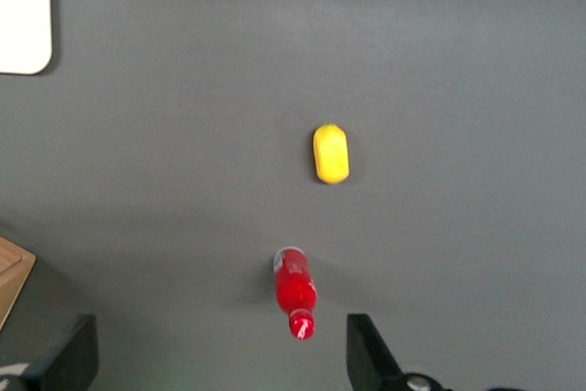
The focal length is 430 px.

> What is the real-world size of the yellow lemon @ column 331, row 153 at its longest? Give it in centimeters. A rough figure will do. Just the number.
9
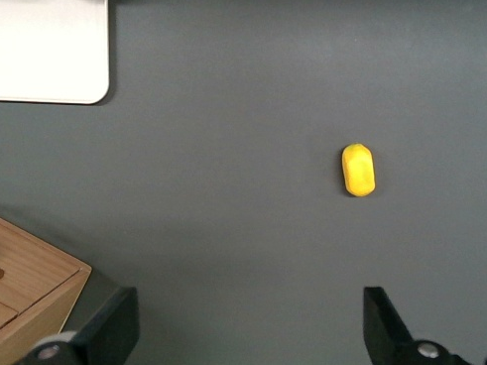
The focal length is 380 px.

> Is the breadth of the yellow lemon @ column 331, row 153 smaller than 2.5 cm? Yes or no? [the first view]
No
